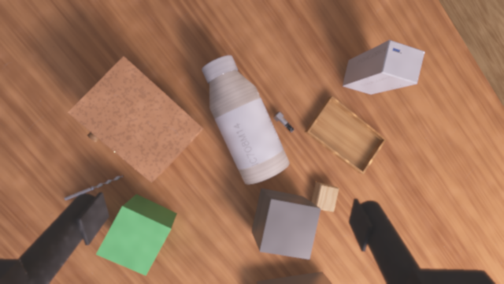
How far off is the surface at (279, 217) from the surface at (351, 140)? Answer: Approx. 12.1 cm.
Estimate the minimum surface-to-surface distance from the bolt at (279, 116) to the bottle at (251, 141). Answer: Approx. 1.3 cm.
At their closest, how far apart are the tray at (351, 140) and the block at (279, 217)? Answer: Approx. 5.6 cm.
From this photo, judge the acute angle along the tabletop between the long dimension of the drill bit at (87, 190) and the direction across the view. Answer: Approx. 22°.
